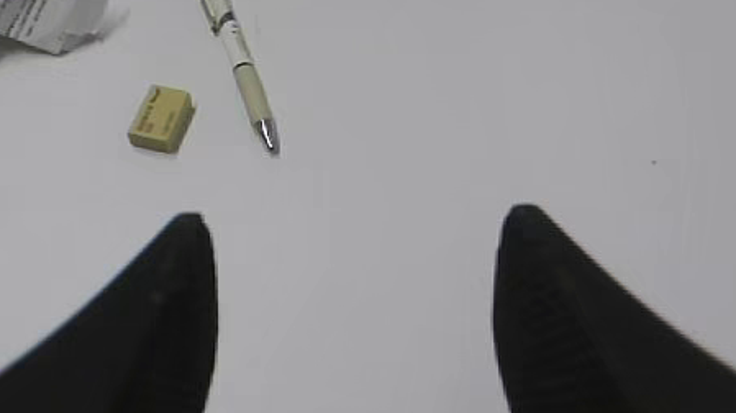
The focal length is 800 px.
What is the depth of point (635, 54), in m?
0.456
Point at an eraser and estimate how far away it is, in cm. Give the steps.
Pixel: (159, 125)
Edge pixels: (150, 148), (174, 91)
Size in pixels = sqrt((174 - 150)^2 + (148 - 91)^2) = 62 px
Physical size: about 3.2 cm
Distance from the camera = focal length * physical size / size in pixels = 800 * 3.2 / 62 = 41.3 cm
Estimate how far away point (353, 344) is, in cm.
34.5
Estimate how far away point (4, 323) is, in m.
0.345
